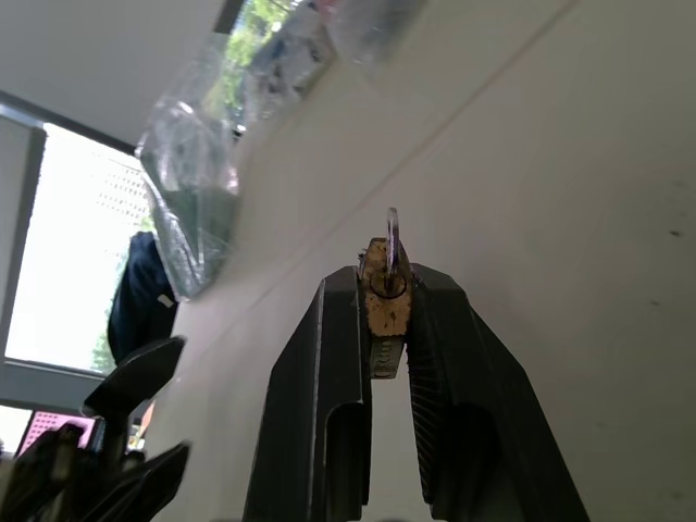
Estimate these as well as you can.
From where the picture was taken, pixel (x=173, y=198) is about 48.0 cm away.
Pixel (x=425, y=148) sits 20.8 cm from the camera.
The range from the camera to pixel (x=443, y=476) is 6.5 cm.
